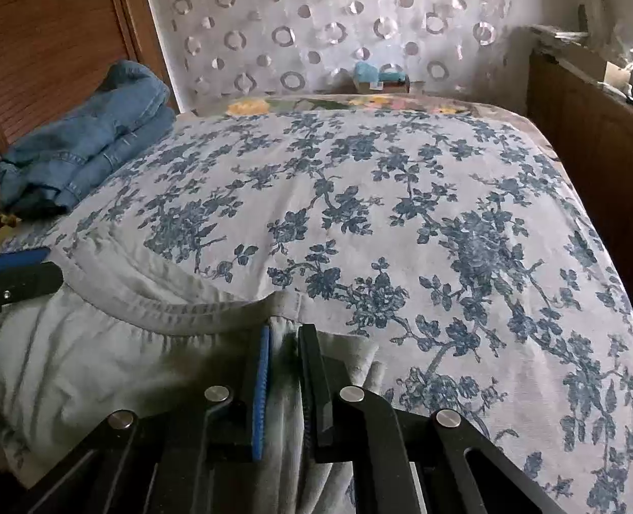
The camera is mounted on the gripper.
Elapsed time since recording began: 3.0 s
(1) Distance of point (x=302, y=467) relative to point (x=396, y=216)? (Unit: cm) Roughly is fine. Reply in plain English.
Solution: My estimate is 18 cm.
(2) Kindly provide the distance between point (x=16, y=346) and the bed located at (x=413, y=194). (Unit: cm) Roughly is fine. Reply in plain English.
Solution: 32 cm or so.
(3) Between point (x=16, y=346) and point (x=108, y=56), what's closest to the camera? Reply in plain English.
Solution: It looks like point (x=16, y=346) is nearer.
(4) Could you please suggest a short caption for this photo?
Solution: Gripper handling clothing on a bed
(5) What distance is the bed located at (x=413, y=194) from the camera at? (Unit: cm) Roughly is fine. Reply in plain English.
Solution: 26 cm, roughly.
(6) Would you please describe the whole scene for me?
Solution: Two black gripper jaws with blue inner surfaces are at a pale greyish garment on a bed covered with a white sheet patterned in blue-grey flowers. Folded blue denim lies at the left side of the bed, near a brown wooden panel. Behind the bed is a pale surface with a pattern of circles and dots, and brown wooden furniture stands on the right.
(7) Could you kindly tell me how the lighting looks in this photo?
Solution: The lighting is soft and fairly even, with darker areas near the bottom and right edges.
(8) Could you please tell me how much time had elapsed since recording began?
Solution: The elapsed time since recording began was 3.0 s.
